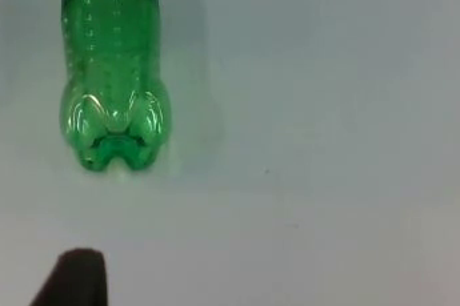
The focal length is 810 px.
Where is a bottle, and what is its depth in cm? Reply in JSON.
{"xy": [115, 111], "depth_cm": 43.8}
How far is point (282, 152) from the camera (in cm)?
47.0
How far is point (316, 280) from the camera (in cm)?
41.7
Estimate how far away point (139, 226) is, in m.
0.440
